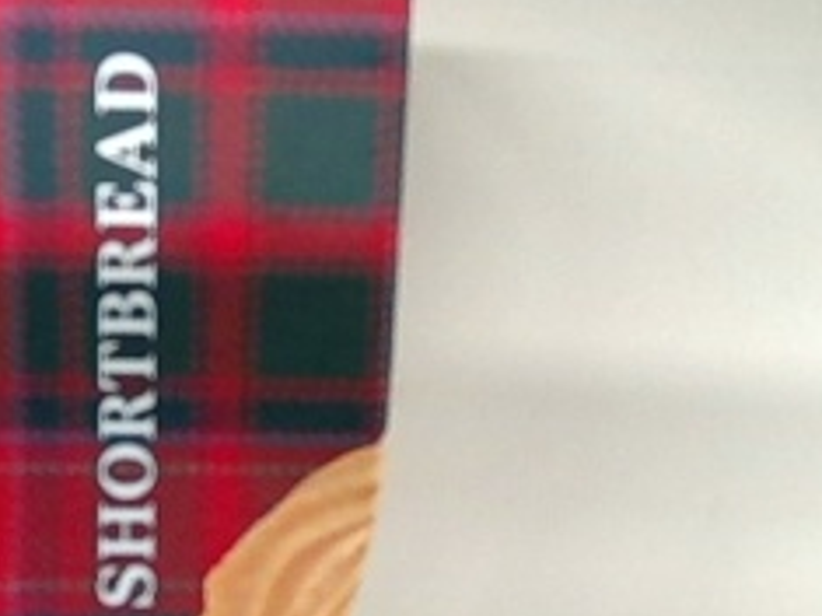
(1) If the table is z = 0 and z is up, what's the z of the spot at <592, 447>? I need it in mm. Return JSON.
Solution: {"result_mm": 0}
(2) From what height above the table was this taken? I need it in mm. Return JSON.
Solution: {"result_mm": 277}
